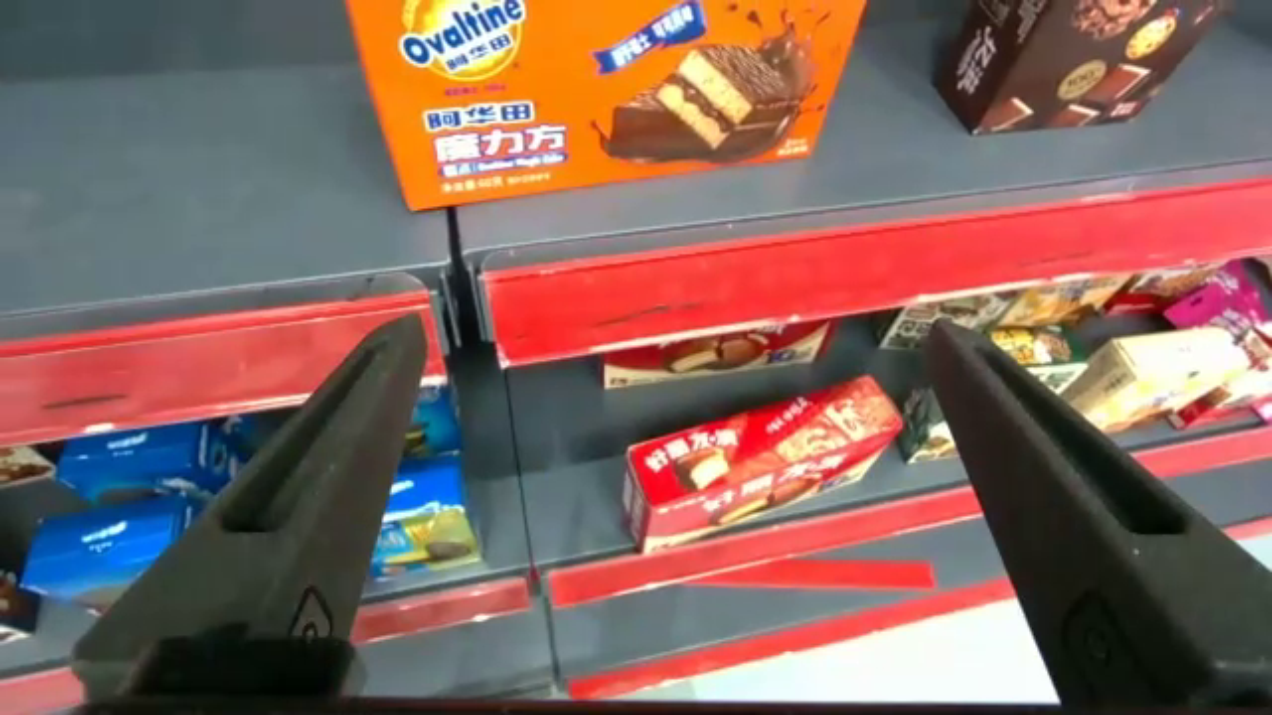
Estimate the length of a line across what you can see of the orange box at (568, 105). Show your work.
True size ≈ 17.3 cm
Endpoints: (374, 105), (827, 105)
Apparent size = 827 − 374 = 453 px
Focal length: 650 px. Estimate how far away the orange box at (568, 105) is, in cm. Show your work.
Distance from the camera = focal length × true size / apparent size = 650 × 17.3 / 453 = 24.8 cm
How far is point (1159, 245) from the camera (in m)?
0.305
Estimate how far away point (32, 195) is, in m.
0.260
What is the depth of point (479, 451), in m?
0.633
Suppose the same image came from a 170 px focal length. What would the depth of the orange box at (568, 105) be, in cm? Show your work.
Distance from the camera = focal length × true size / apparent size = 170 × 17.3 / 453 = 6.5 cm
